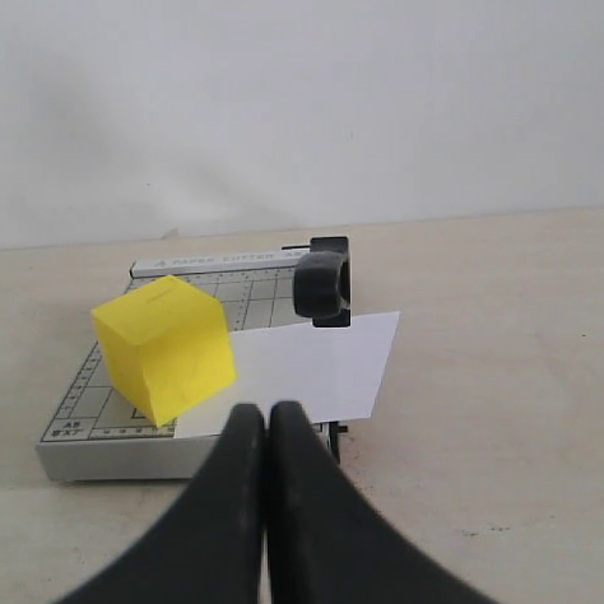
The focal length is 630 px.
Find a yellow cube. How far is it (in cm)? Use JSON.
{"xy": [162, 331], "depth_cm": 36.2}
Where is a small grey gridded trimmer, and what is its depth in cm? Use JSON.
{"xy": [97, 438], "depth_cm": 38.3}
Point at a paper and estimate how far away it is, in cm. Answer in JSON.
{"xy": [329, 370], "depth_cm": 40.8}
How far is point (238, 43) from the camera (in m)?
0.605
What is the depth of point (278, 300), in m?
0.495
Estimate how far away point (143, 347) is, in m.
0.355
